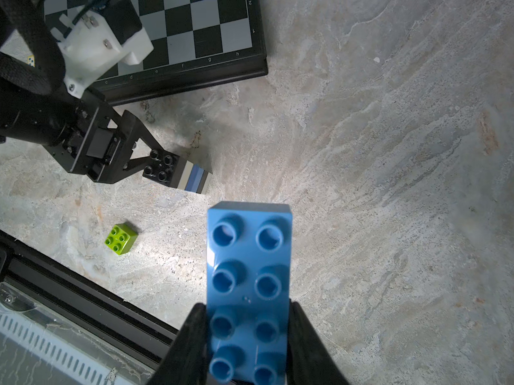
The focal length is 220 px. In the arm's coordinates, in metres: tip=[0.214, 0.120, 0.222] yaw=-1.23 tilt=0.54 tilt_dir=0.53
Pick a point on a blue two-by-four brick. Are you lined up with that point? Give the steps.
Blue two-by-four brick: pixel (249, 266)
Spot straight below the gripper: (244, 313)
Offset right in the picture ~ 0.003 m
Offset up in the picture ~ 0.024 m
Picture right, in the arm's axes = (cos(yaw), sin(yaw)) = (cos(-1.23), sin(-1.23)) = (0.334, -0.942)
Picture up, in the arm's axes = (-sin(yaw), cos(yaw)) = (0.942, 0.334)
Move = offset right * picture right + offset up * picture up = 0.003 * (0.334, -0.942) + 0.024 * (0.942, 0.334) = (0.024, 0.005) m
Target = tip + move = (0.214, 0.120) + (0.024, 0.005) = (0.238, 0.125) m
Distance to move = sqrt(0.024**2 + 0.005**2) = 0.025 m
Lined up (within 0.02 m)? 0.025 >= 0.02, so no
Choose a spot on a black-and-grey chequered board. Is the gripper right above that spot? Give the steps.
Black-and-grey chequered board: pixel (195, 29)
Spot straight below the gripper: (244, 313)
Offset right in the picture ~ -0.091 m
Offset up in the picture ~ 0.272 m
Picture right, in the arm's axes = (cos(yaw), sin(yaw)) = (cos(-1.23), sin(-1.23)) = (0.334, -0.942)
Picture up, in the arm's axes = (-sin(yaw), cos(yaw)) = (0.942, 0.334)
Move = offset right * picture right + offset up * picture up = -0.091 * (0.334, -0.942) + 0.272 * (0.942, 0.334) = (0.226, 0.177) m
Target = tip + move = (0.214, 0.120) + (0.226, 0.177) = (0.440, 0.297) m
Distance to move = sqrt(0.226**2 + 0.177**2) = 0.287 m
Lined up (within 0.02 m)? 0.287 >= 0.02, so no
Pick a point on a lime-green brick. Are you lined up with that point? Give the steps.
Lime-green brick: pixel (121, 239)
Spot straight below the gripper: (244, 313)
Offset right in the picture ~ -0.206 m
Offset up in the picture ~ -0.004 m
Picture right, in the arm's axes = (cos(yaw), sin(yaw)) = (cos(-1.23), sin(-1.23)) = (0.334, -0.942)
Picture up, in the arm's axes = (-sin(yaw), cos(yaw)) = (0.942, 0.334)
Move = offset right * picture right + offset up * picture up = -0.206 * (0.334, -0.942) + (-0.004) * (0.942, 0.334) = (-0.073, 0.193) m
Target = tip + move = (0.214, 0.120) + (-0.073, 0.193) = (0.141, 0.313) m
Distance to move = sqrt((-0.073)**2 + 0.193**2) = 0.206 m
Lined up (within 0.02 m)? 0.206 >= 0.02, so no
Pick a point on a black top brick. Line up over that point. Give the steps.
Black top brick: pixel (162, 164)
Spot straight below the gripper: (244, 313)
Offset right in the picture ~ -0.123 m
Offset up in the picture ~ 0.091 m
Picture right, in the arm's axes = (cos(yaw), sin(yaw)) = (cos(-1.23), sin(-1.23)) = (0.334, -0.942)
Picture up, in the arm's axes = (-sin(yaw), cos(yaw)) = (0.942, 0.334)
Move = offset right * picture right + offset up * picture up = -0.123 * (0.334, -0.942) + 0.091 * (0.942, 0.334) = (0.045, 0.146) m
Target = tip + move = (0.214, 0.120) + (0.045, 0.146) = (0.259, 0.266) m
Distance to move = sqrt(0.045**2 + 0.146**2) = 0.153 m
Lined up before moving (within 0.02 m)? 0.153 >= 0.02, so no
